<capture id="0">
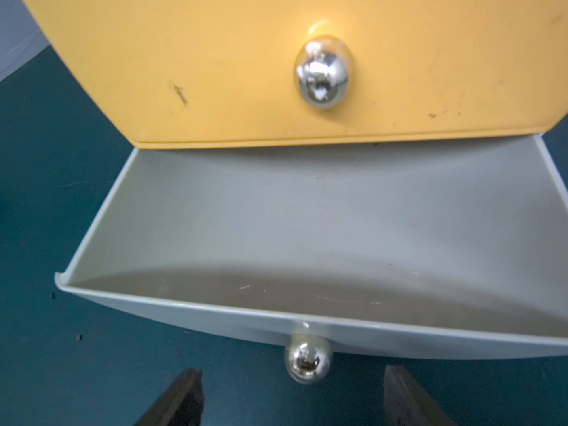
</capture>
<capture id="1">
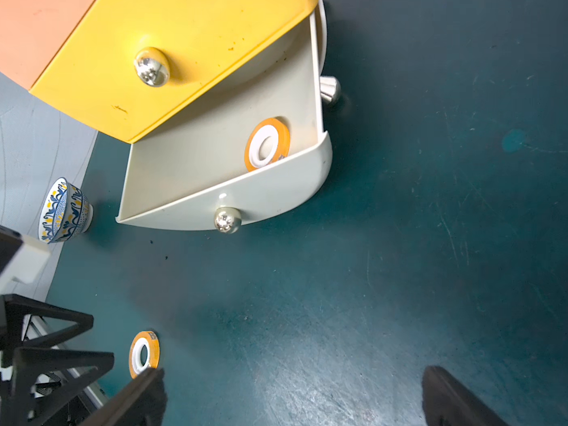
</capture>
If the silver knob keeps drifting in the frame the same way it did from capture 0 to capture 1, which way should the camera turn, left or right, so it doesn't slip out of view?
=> left
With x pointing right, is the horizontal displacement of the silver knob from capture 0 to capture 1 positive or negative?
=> negative
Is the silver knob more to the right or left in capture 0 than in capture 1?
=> right
